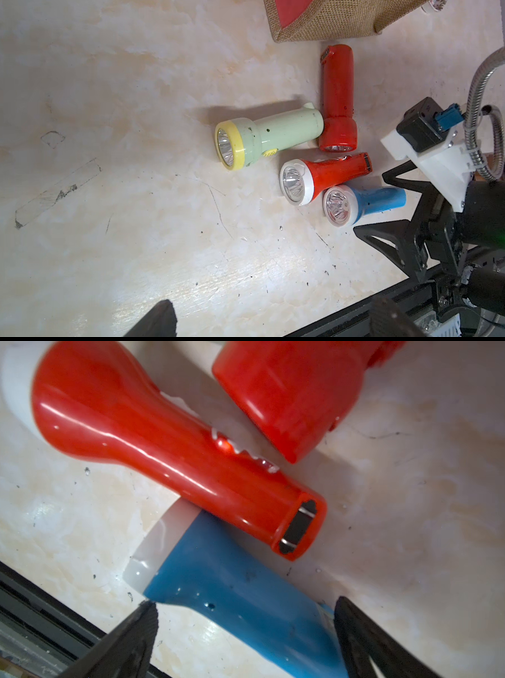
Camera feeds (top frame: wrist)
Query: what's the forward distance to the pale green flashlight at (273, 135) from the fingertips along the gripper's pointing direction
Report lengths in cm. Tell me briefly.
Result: 17.7 centimetres or so.
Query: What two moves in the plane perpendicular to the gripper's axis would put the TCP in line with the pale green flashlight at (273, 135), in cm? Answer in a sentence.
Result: Move 0.3 centimetres right and 0.7 centimetres up.
